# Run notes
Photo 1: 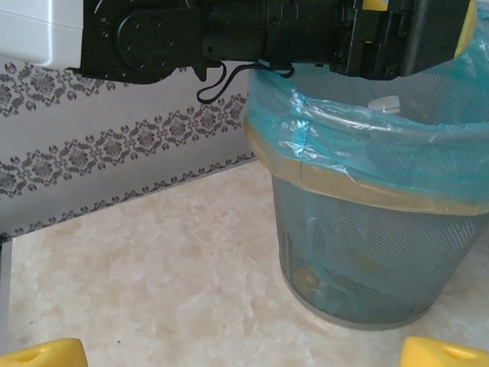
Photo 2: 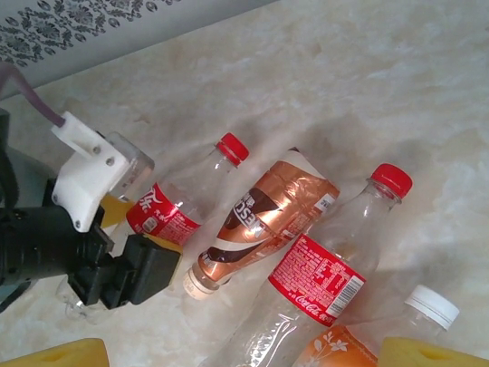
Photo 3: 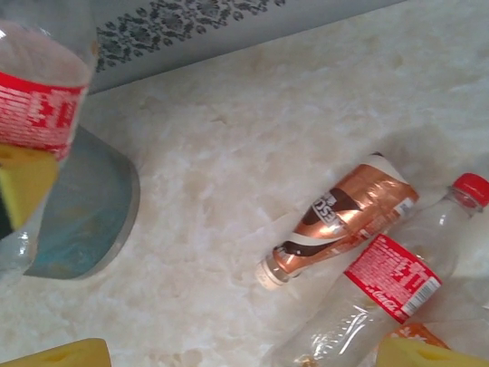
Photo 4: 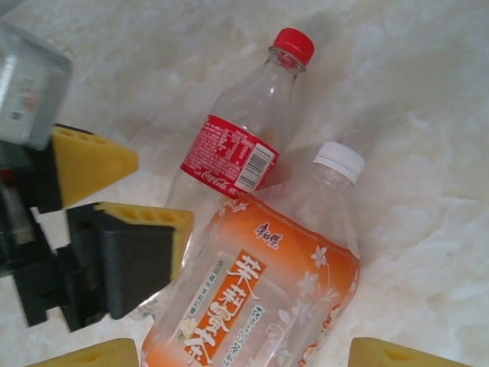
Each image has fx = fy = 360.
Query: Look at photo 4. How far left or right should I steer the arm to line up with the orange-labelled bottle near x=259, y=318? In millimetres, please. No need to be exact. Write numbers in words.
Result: Right ten millimetres
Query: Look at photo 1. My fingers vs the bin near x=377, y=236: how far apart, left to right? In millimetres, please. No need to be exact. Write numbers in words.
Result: Right one hundred fifteen millimetres
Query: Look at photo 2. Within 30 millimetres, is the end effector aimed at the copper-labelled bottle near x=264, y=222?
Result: No
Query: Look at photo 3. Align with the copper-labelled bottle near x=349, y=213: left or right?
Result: Right
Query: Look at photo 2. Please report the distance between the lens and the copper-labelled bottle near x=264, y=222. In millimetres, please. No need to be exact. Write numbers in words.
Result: Two hundred eighty-eight millimetres
